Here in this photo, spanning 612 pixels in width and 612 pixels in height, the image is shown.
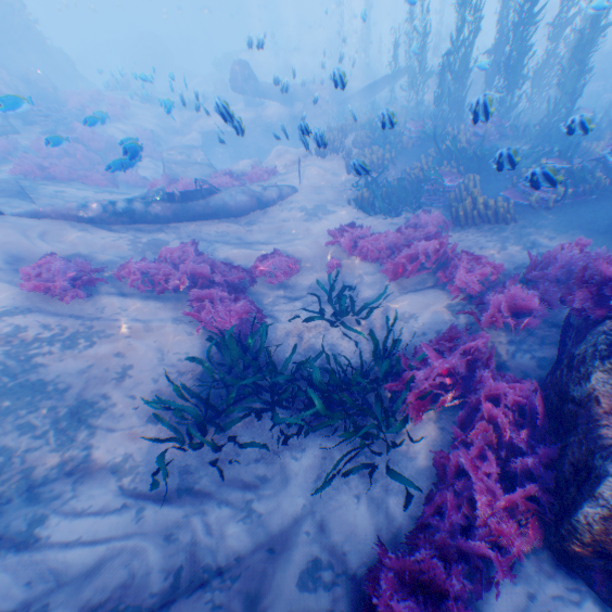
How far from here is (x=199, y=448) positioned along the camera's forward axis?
5.19m

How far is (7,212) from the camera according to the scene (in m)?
9.28

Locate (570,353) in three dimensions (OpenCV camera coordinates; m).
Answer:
(3.43, 0.62, 4.44)

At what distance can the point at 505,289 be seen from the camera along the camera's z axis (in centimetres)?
632

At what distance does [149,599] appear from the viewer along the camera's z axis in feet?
11.9

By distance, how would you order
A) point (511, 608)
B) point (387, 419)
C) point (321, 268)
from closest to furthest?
point (511, 608), point (387, 419), point (321, 268)

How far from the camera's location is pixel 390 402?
5075 mm

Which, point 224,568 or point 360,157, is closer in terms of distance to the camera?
point 224,568

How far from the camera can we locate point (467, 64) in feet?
40.6

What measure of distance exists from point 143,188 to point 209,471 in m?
15.8

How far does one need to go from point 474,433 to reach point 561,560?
143 centimetres

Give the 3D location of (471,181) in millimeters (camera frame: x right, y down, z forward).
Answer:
(4995, -3737, 10440)

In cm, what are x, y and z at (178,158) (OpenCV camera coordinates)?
(-565, -651, 1559)

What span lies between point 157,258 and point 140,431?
4.99 meters

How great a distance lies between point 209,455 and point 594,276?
583 centimetres

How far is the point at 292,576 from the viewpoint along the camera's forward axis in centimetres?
360

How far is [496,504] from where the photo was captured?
3785mm

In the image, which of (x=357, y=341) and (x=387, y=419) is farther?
(x=357, y=341)

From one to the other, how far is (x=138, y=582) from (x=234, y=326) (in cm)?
405

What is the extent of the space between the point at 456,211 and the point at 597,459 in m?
7.17

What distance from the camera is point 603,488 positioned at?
303 centimetres

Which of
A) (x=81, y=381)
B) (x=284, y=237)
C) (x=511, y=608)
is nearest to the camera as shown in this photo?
(x=511, y=608)

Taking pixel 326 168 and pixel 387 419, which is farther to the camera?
pixel 326 168
